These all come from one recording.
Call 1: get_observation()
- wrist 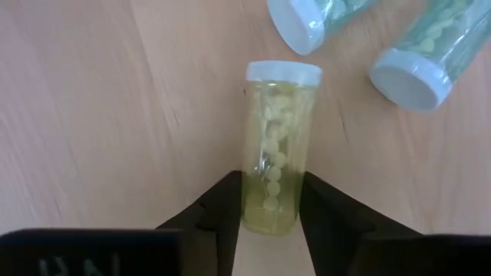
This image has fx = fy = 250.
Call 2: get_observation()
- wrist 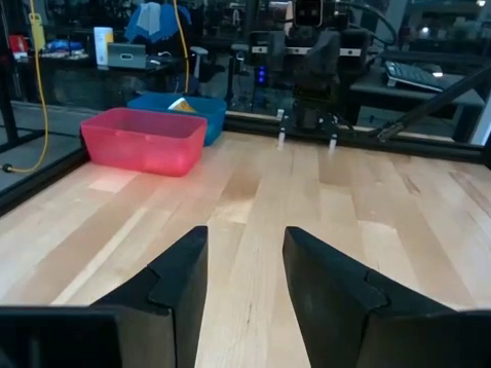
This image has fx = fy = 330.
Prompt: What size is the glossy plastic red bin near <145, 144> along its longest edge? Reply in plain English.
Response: The longest visible dimension of the glossy plastic red bin near <145, 144> is 19.8 cm.

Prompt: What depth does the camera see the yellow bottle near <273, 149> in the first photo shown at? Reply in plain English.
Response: The range from the camera to the yellow bottle near <273, 149> in the first photo shown is 8.9 cm.

